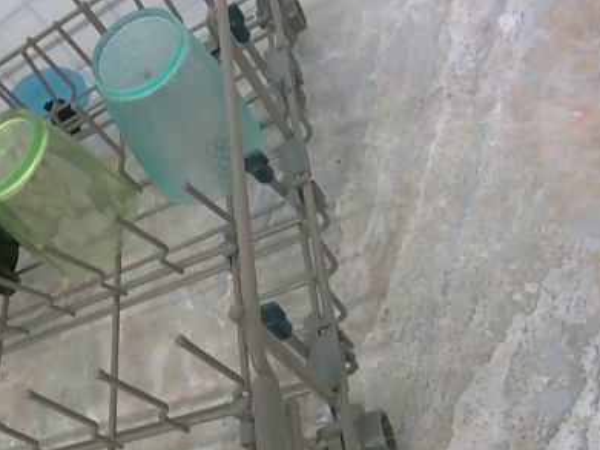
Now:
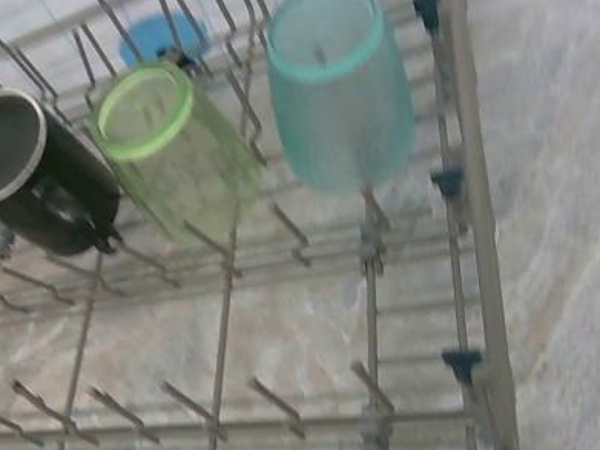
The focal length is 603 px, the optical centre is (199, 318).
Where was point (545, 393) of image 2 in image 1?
[389, 335]
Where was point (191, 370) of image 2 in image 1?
[92, 381]
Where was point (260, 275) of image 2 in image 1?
[143, 288]
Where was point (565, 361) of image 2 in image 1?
[402, 304]
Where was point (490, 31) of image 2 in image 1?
[318, 37]
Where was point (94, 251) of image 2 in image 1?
out of view
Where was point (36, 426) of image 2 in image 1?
out of view
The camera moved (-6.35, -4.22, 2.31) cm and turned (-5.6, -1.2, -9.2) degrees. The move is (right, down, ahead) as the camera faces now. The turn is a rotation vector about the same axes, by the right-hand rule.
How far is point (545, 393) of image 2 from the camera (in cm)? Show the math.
Match in image 1: (389, 335)
Lens distortion: small
With the camera's turn undone = (389, 335) rotated by (5.6, 1.2, 9.2) degrees = (402, 308)
Disparity in x = 402 - 545 = -143 px
Pixels from centre = 402 - 199 = 203 px
Depth = (focal length · move right - pixels from centre · move ahead) / disparity = (603 · (-6.35) - 203 · 2.31) / (-143) = (-3829.05 - 468.93) / (-143) = -4297.98 / (-143) = 30.1 cm
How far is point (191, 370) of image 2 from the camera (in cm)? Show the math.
Match in image 1: (92, 381)
Lens distortion: small
With the camera's turn undone = (92, 381) rotated by (5.6, 1.2, 9.2) degrees = (101, 305)
Disparity in x = 101 - 191 = -90 px
Pixels from centre = 101 - 199 = -98 px
Depth = (focal length · move right - pixels from centre · move ahead) / disparity = (603 · (-6.35) - (-98) · 2.31) / (-90) = (-3829.05 - (-226.38)) / (-90) = -3602.67 / (-90) = 40.0 cm
